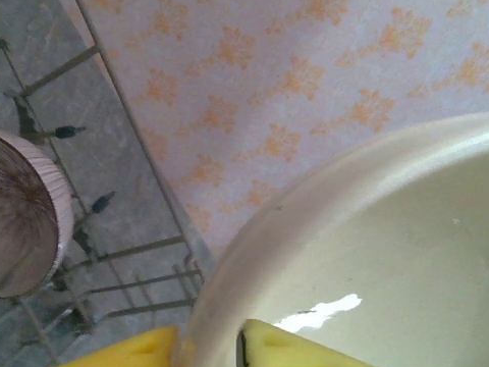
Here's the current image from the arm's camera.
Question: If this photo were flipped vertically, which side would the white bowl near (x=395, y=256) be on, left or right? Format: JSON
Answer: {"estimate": "right"}

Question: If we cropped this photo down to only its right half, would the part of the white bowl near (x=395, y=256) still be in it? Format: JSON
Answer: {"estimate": "yes"}

